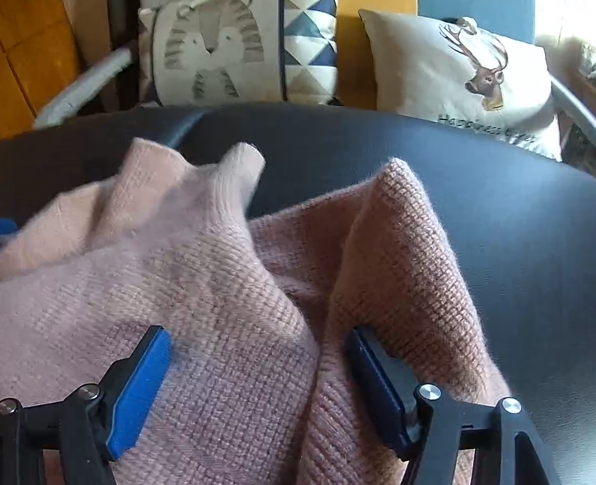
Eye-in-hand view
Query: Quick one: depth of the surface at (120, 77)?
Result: It's about 67.8 cm away.
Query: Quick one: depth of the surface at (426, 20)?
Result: It's about 51.5 cm away.
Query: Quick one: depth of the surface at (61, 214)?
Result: It's about 16.3 cm away.
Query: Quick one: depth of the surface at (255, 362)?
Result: It's about 10.4 cm away.
